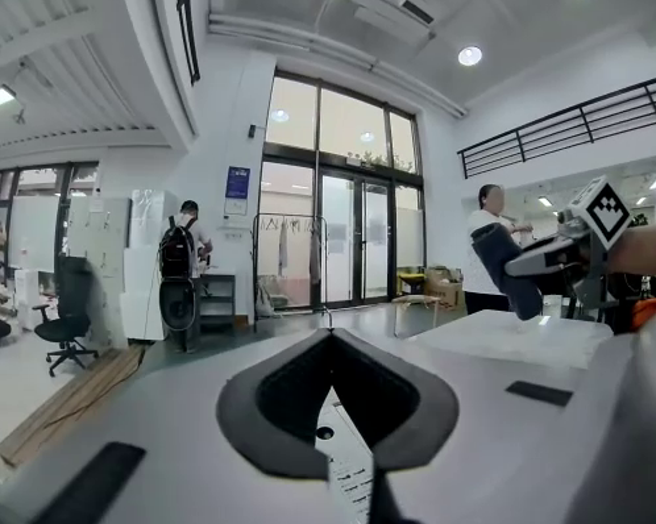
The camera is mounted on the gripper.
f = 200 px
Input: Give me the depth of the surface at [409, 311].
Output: 10.6 feet
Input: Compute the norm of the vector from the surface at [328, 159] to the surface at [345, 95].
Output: 5.4 feet
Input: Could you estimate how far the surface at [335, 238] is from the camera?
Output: 10.8 feet
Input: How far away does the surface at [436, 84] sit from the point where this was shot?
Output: 11.5 feet
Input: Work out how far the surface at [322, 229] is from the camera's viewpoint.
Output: 10.4 feet
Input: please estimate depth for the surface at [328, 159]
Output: 10.1 feet
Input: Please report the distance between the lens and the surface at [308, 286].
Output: 10.4 feet
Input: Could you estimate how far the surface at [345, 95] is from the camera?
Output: 10.4 feet
